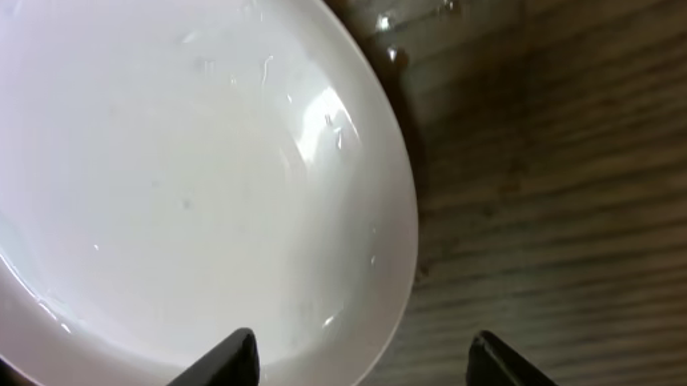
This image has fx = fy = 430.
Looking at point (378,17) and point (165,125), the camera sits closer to point (378,17).
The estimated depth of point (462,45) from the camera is 12.3 cm.
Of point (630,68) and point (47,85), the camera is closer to point (630,68).
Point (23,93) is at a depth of 15.3 cm.
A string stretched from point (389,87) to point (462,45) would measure 2.4 cm.
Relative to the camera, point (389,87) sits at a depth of 13.1 cm.
